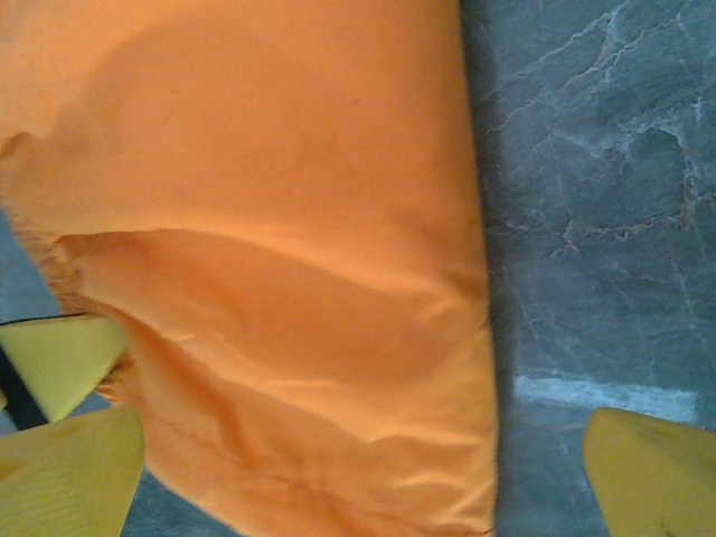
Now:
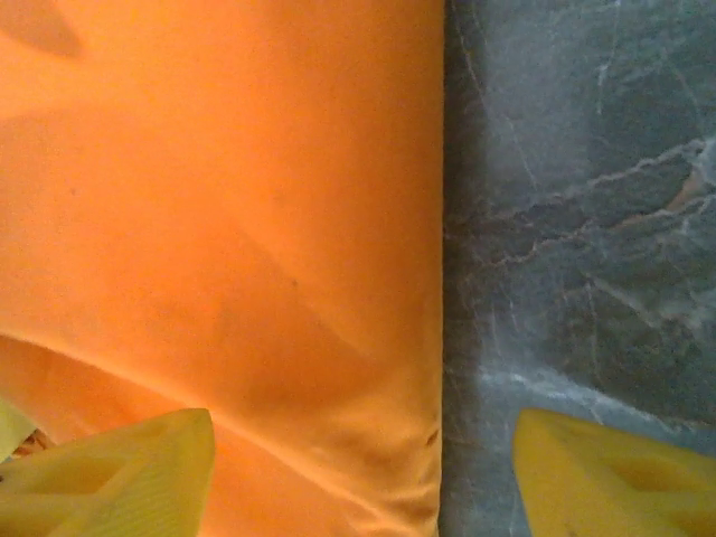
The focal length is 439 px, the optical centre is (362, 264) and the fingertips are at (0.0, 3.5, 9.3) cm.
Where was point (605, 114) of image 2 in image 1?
[545, 8]
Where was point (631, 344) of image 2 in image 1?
[584, 174]
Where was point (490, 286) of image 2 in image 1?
[481, 154]
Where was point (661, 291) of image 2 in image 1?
[599, 128]
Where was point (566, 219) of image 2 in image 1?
[528, 89]
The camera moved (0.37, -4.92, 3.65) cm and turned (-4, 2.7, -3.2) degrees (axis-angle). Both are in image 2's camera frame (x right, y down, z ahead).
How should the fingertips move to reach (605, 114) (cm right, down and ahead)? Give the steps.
Same point in image 1: (545, 8)
Lens distortion: small
Corrected for the turn = (545, 8) rotated by (4, -2.7, 3.2) degrees = (544, -19)
Disparity in y = -19 - 114 = -133 px
Pixels from centre = -19 - 264 = -283 px
Depth = (focal length * move down - pixels from centre * move ahead) / disparity = (439 * (-4.92) - (-283) * 3.65) / (-133) = (-2159.88 - (-1032.95)) / (-133) = -1126.93 / (-133) = 8.5 cm
Right of the camera = (x - centre x) * depth / focal length = (605 - 362) * 8.5 / 439 = 4.7 cm
Down from the camera = (y - centre y) * depth / focal length = (114 - 264) * 8.5 / 439 = -2.9 cm
Offset = (right, down, depth) - fingertips = (4.7, -2.9, 8.5) - (0.0, 3.5, 9.3) = (4.7, -6.4, -0.8) cm
Is that point where the fingertips would close? no
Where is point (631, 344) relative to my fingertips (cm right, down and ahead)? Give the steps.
Same point in image 1: (584, 174)
Lens distortion: small
Corrected for the turn = (584, 174) rotated by (4, -2.7, 3.2) degrees = (567, 156)
Disparity in y = 156 - 344 = -188 px
Pixels from centre = 156 - 264 = -108 px
Depth = (focal length * move down - pixels from centre * move ahead) / disparity = (439 * (-4.92) - (-108) * 3.65) / (-188) = (-2159.88 - (-394.2)) / (-188) = -1765.68 / (-188) = 9.4 cm
Right of the camera = (x - centre x) * depth / focal length = (631 - 362) * 9.4 / 439 = 5.8 cm
Down from the camera = (y - centre y) * depth / focal length = (344 - 264) * 9.4 / 439 = 1.7 cm
Offset = (right, down, depth) - fingertips = (5.8, 1.7, 9.4) - (0.0, 3.5, 9.3) = (5.8, -1.8, 0.1) cm
Is that point where the fingertips would close? no
